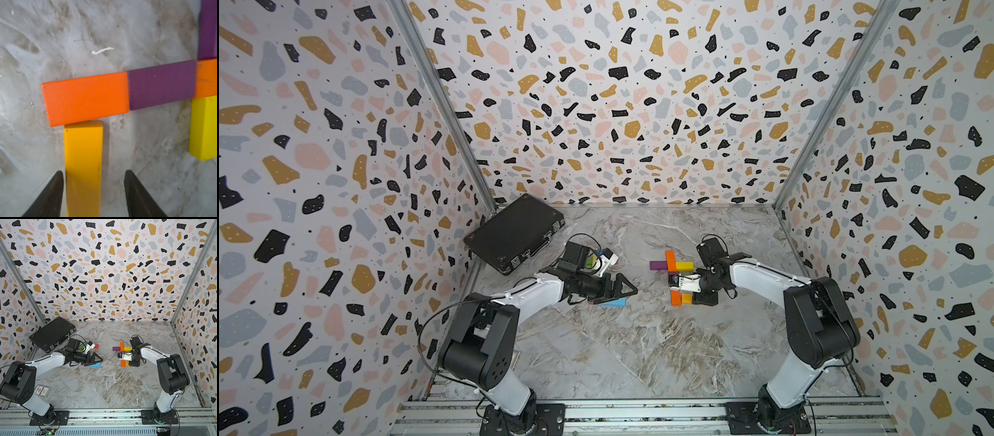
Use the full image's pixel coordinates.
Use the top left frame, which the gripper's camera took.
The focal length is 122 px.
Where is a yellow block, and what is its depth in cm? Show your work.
Location: (210, 126)
Edge pixels: (209, 159), (213, 95)
Span in pixels = √((213 − 209)² + (159 − 95)²) = 64 px
Actual span ≈ 5.9 cm
Depth = focal length × actual span / span in pixels = 122 × 5.9 / 64 = 11.2 cm
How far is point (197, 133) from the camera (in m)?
0.12
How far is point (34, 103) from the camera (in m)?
0.09
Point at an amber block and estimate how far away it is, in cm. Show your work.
Location: (83, 159)
Edge pixels: (65, 168), (101, 168)
Span in pixels = 101 − 65 = 36 px
Actual span ≈ 2.9 cm
Depth = focal length × actual span / span in pixels = 122 × 2.9 / 36 = 9.8 cm
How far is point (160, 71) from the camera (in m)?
0.09
